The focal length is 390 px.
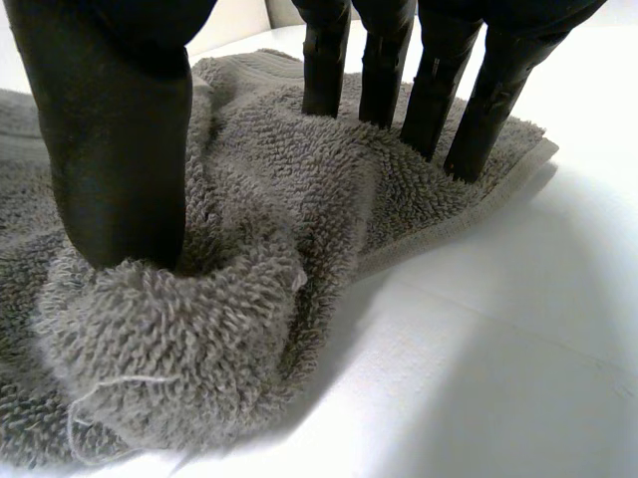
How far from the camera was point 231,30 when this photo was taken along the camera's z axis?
2.494ft

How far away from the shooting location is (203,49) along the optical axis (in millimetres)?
727

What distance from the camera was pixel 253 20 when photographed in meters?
0.79
